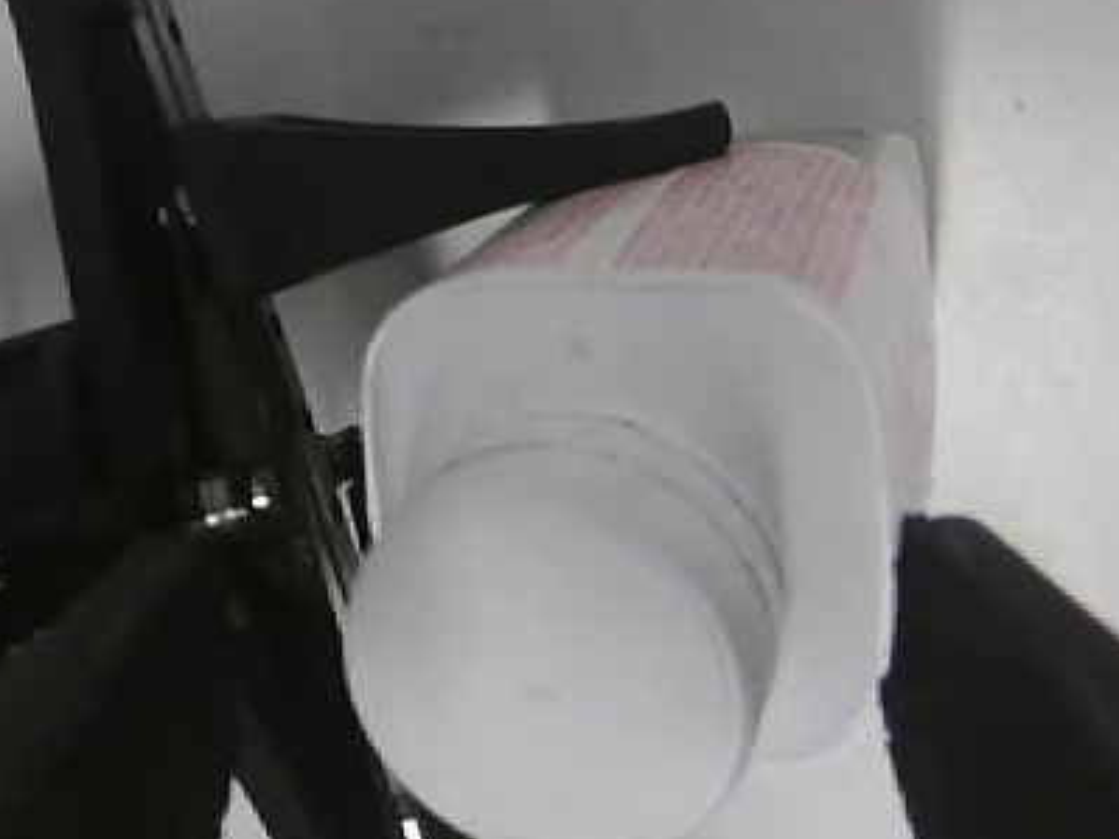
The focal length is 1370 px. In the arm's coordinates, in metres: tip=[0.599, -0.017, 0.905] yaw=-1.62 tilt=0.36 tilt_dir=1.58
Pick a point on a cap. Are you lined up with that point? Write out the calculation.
Cap: pixel (559, 683)
Going straight down, the gripper lands at: (565, 624)
Error right in the image ≈ 0.003 m
Error up in the image ≈ 0.000 m
Image right, in the arm's axes = (cos(yaw), sin(yaw)) = (cos(-1.62), sin(-1.62)) = (-0.049, -0.999)
Image up, in the arm's axes = (-sin(yaw), cos(yaw)) = (0.999, -0.049)
Move = error right * image right + error up * image up = 0.003 * (-0.049, -0.999) + 0.000 * (0.999, -0.049) = (0.000, -0.003) m
Target = tip + move = (0.599, -0.017) + (0.000, -0.003) = (0.599, -0.020) m
Distance to move = sqrt(0.000^2 + (-0.003)^2) = 0.003 m
Lined up (within 0.02 m)? 0.003 < 0.02, so yes
